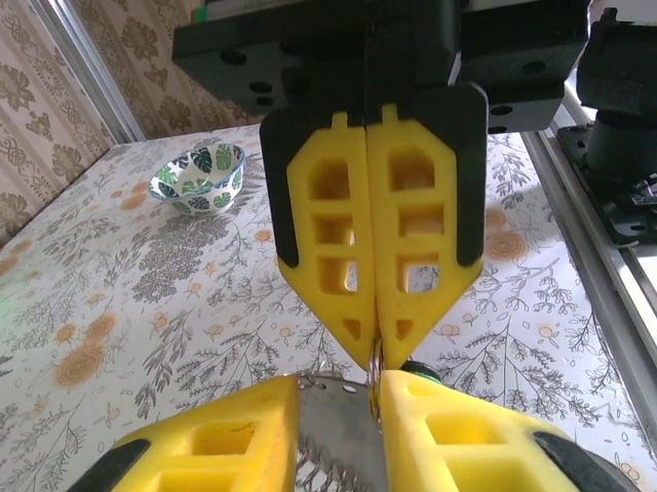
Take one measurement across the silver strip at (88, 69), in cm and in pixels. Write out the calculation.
True size ~ 5.3 cm
Edges: (77, 76), (102, 61)
Size in the image = sqrt((102 - 77)**2 + (76 - 61)**2) = 29 px
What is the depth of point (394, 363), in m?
0.10
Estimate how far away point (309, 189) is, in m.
0.10
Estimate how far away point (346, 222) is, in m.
0.10
